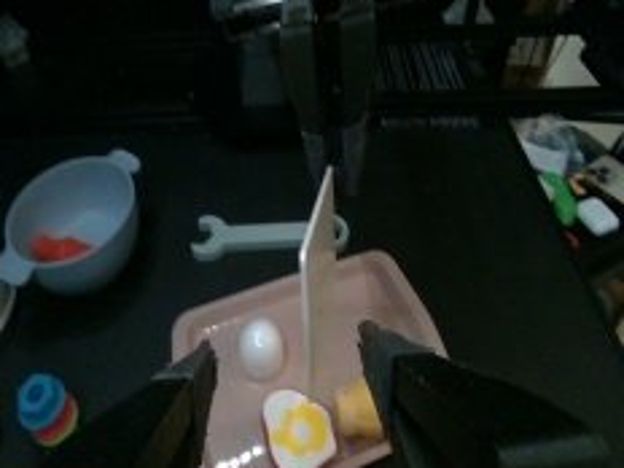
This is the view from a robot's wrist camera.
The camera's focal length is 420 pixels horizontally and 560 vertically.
### In the real world, how wide is the blue bowl at (63,208), in meters? A rough figure will do. Leave out the unit.
0.12

### Give the depth of the blue bowl at (63,208) relative to the camera. In meters, please. A rough figure will do. Leave out the unit.
0.44

### Can you estimate how far the pink tray at (227,455) is from the blue bowl at (63,208), in meters? A rough figure will do. Leave out the unit.
0.27

### Figure out whether the wrench at (254,235) or the pink tray at (227,455) is nearer the camera.
pink tray

